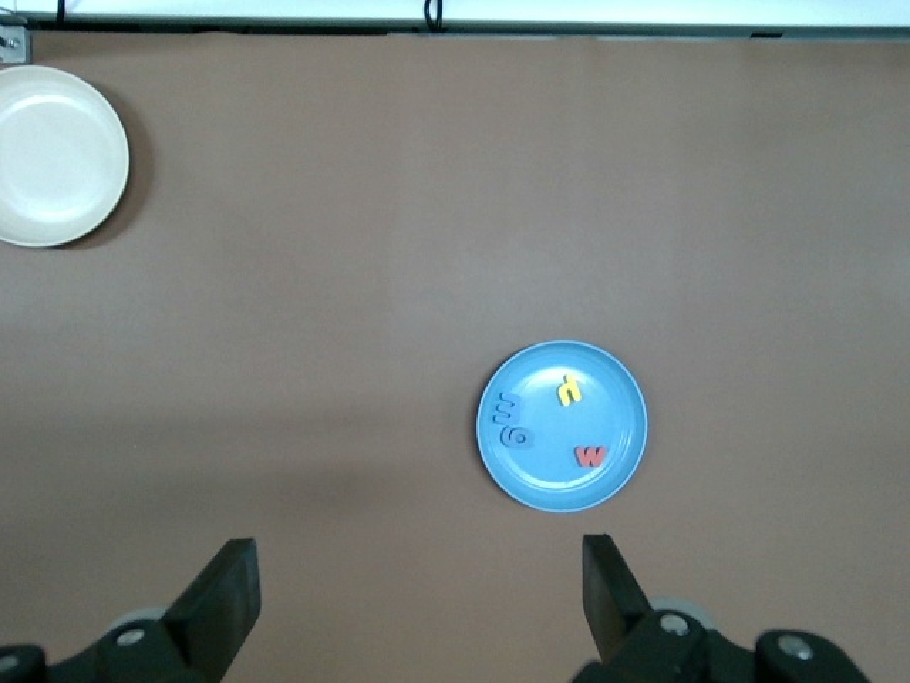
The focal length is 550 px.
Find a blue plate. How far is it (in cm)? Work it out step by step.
Location: (560, 413)
Endpoints: (561, 340), (561, 511)
Apparent size = 511 - 340 = 171 px
True size ~ 19.7 cm
Depth = focal length * true size / apparent size = 550 * 19.7 / 171 = 63.4 cm
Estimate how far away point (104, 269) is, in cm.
63.0
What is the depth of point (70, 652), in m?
0.632
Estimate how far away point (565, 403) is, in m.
0.650
